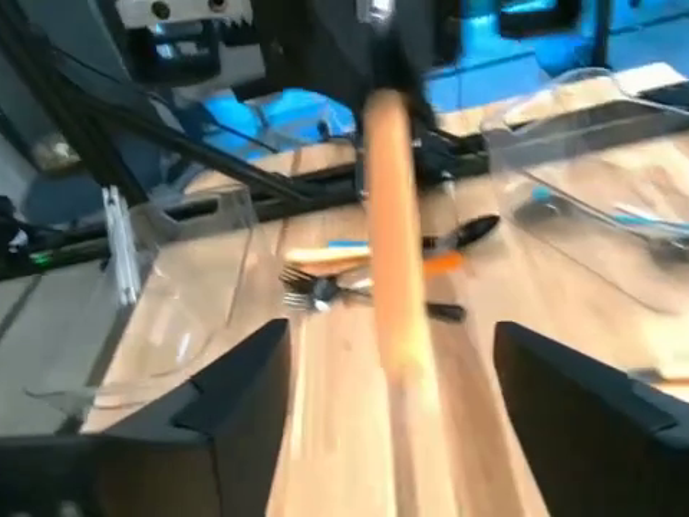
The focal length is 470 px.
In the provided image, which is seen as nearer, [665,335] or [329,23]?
[329,23]

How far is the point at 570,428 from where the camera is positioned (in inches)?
2.93

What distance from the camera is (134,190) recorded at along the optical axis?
24.07 inches

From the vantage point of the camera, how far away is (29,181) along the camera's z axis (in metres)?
1.833

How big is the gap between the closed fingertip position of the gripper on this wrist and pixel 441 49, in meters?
0.116

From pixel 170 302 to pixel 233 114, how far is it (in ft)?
7.752

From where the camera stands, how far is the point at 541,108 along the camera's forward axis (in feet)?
1.932

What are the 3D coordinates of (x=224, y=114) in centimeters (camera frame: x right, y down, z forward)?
(-69.3, -83.7, 272.1)

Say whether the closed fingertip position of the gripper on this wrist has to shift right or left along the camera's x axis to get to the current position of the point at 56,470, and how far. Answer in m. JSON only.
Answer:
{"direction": "left", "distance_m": 0.036}

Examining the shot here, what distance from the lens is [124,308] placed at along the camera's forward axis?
596 mm

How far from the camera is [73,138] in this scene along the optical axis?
0.557 meters

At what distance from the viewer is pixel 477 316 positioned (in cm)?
43.9

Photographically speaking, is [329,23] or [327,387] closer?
[329,23]

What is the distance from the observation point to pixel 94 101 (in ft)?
1.740

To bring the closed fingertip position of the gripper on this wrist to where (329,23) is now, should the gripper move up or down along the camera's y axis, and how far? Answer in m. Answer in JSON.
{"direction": "up", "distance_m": 0.083}

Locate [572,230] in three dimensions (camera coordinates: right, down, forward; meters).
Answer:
(0.240, -0.030, 0.482)

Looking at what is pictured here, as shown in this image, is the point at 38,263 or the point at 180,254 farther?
the point at 38,263

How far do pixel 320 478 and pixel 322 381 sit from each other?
0.293ft

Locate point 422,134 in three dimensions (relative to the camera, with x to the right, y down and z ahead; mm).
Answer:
(107, -169, 630)

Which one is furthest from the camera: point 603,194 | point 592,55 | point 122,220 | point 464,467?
point 592,55

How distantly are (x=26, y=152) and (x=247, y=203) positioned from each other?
168.5 cm

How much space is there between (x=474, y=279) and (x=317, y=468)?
0.773 feet

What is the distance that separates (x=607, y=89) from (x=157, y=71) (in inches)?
24.57

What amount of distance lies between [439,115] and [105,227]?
544 millimetres

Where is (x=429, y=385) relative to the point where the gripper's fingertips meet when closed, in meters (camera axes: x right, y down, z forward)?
(0.060, 0.092, 0.292)

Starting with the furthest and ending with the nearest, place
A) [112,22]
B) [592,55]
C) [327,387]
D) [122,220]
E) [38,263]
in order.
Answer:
1. [592,55]
2. [38,263]
3. [122,220]
4. [327,387]
5. [112,22]

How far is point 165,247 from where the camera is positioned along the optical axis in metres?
0.647
